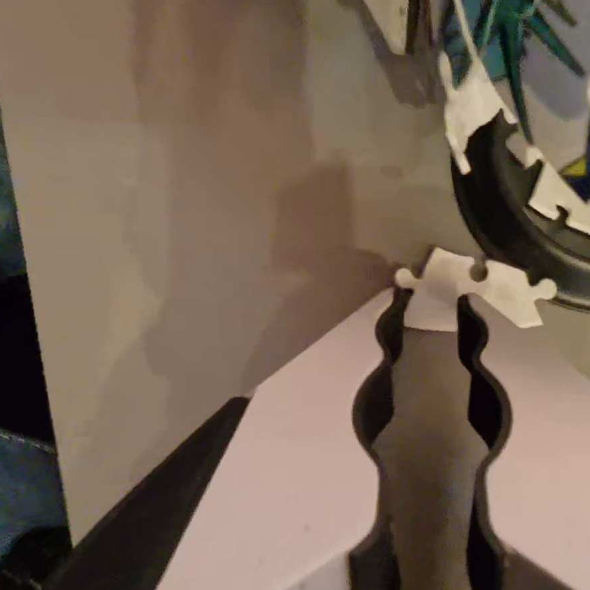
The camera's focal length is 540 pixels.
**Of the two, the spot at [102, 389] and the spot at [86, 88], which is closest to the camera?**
the spot at [102, 389]

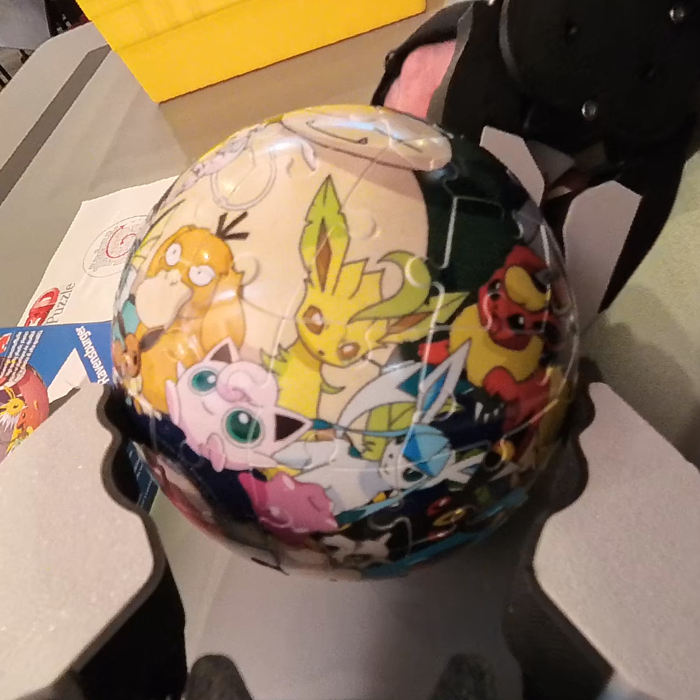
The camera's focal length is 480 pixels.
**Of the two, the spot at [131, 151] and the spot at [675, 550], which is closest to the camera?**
the spot at [675, 550]

